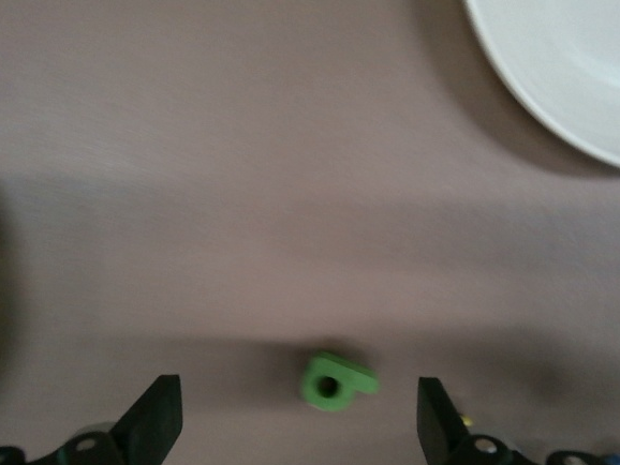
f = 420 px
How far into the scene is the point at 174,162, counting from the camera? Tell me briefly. Approximately 7.3in.
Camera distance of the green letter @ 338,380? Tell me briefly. Depth: 7.4in.
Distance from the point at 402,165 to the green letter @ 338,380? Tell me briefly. Best guess: 4.1in.
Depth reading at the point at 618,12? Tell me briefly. Estimated at 7.1in.
